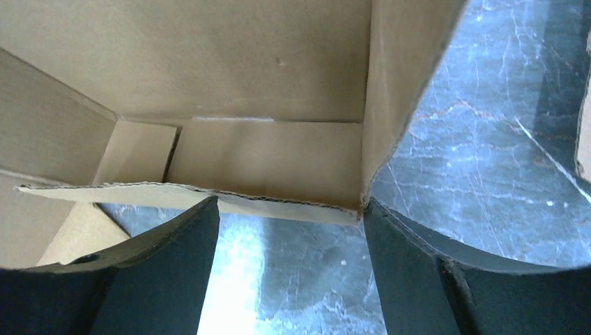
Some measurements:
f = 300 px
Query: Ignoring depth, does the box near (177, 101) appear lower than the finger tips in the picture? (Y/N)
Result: N
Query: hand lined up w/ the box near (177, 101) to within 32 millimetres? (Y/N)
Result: N
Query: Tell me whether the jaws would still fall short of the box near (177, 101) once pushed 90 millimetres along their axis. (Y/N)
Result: N
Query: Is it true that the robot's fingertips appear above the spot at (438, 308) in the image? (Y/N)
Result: Y
